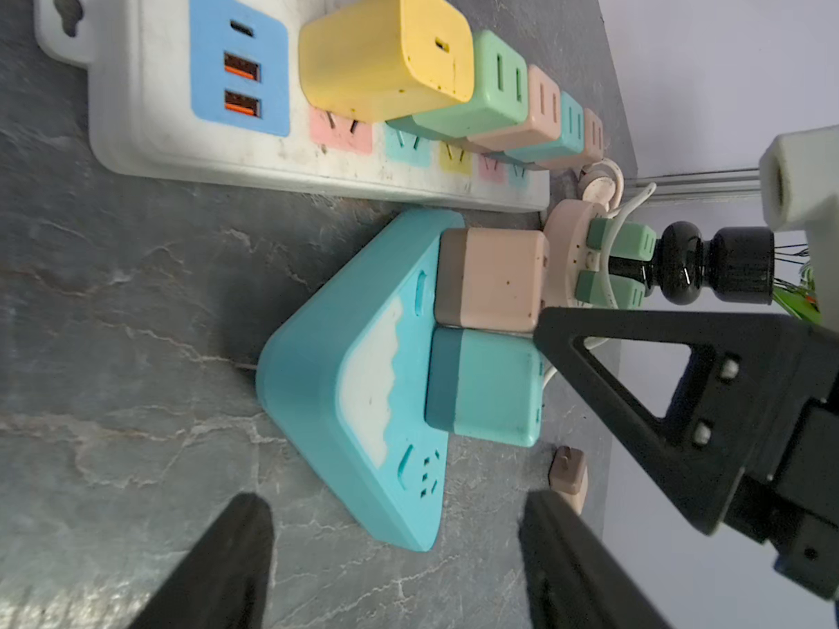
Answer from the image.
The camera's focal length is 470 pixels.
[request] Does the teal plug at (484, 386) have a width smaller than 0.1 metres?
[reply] yes
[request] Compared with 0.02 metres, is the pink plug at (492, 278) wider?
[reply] yes
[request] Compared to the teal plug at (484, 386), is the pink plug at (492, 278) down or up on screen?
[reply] up
